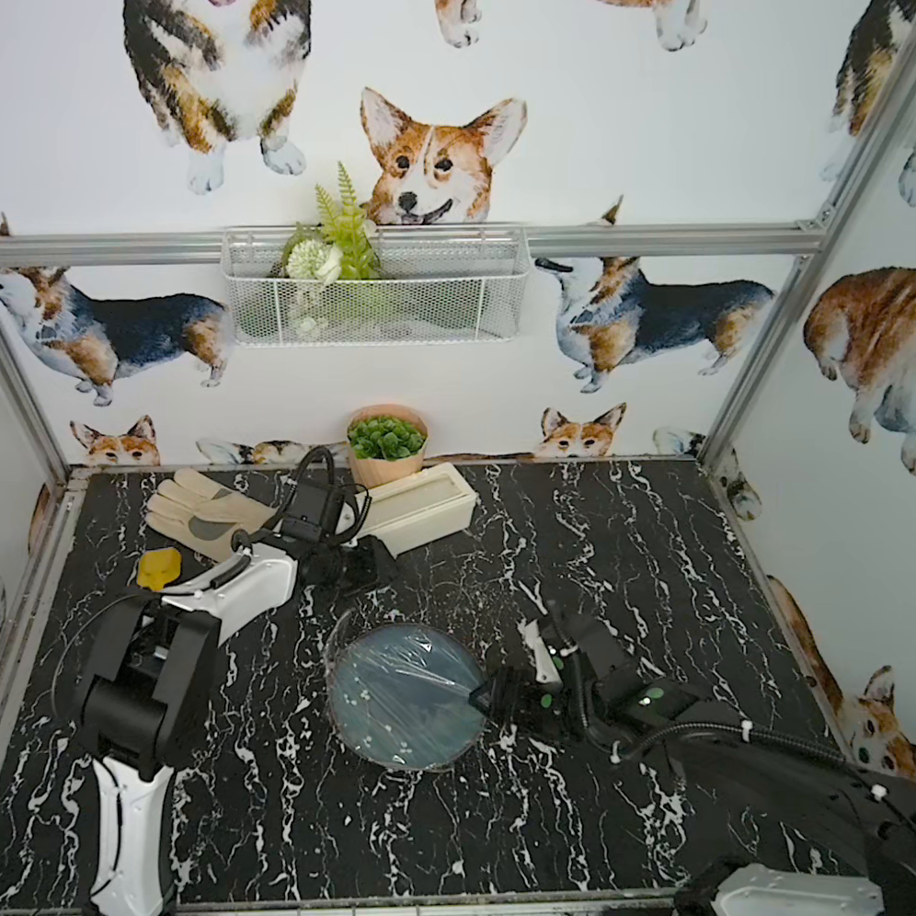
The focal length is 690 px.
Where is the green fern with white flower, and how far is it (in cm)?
(335, 244), 83.6 cm
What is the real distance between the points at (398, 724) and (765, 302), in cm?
83.6
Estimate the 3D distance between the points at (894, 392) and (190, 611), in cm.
90.3
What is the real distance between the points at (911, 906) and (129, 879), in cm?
58.6
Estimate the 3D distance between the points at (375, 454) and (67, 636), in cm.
53.9
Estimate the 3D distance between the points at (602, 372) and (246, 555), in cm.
74.4
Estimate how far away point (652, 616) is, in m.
1.04
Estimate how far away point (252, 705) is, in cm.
95.1
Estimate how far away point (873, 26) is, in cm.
78.0
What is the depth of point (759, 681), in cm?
96.9
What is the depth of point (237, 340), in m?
0.94
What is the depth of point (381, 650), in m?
0.97
